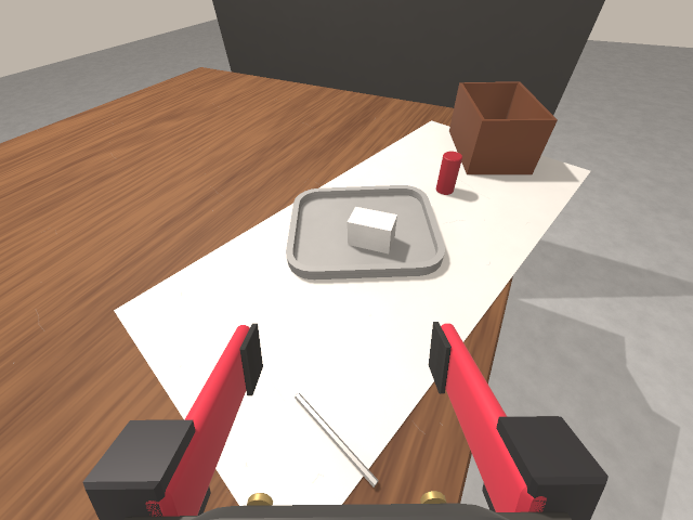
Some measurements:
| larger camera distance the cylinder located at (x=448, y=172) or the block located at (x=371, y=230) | the cylinder |
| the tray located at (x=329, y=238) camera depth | 35.1 cm |
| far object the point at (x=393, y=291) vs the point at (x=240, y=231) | the point at (x=240, y=231) |
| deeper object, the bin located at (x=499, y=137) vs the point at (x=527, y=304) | the point at (x=527, y=304) |
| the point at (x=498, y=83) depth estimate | 47.1 cm |
